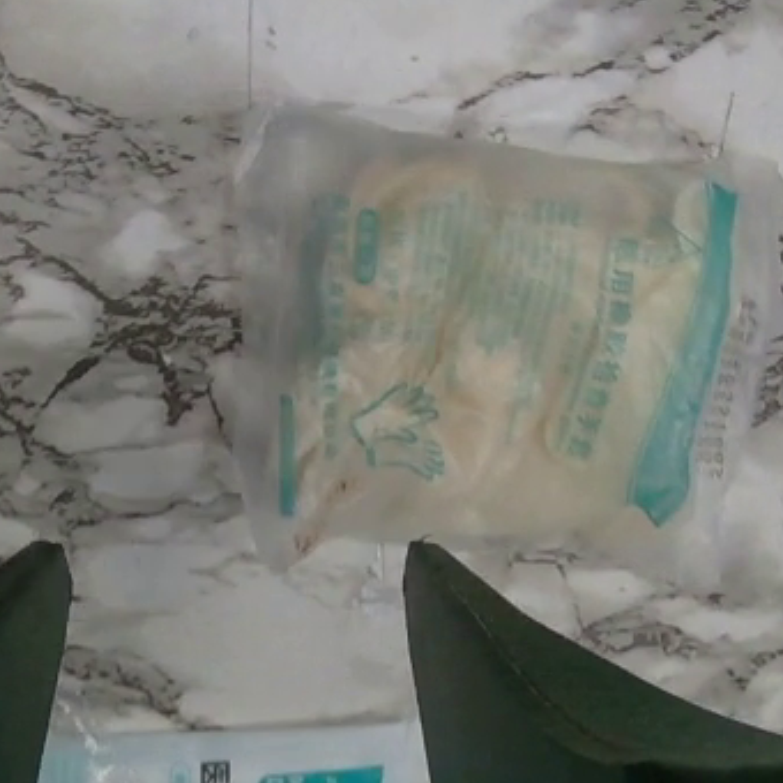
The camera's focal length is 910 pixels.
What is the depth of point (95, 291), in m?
0.187
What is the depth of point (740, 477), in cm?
22.9
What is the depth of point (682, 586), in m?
0.235
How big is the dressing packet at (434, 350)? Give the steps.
Real size ~ 11.7 cm
Edge pixels: (245, 331), (756, 383)
Size in pixels = sqrt((756 - 245)**2 + (383 - 331)**2) = 514 px
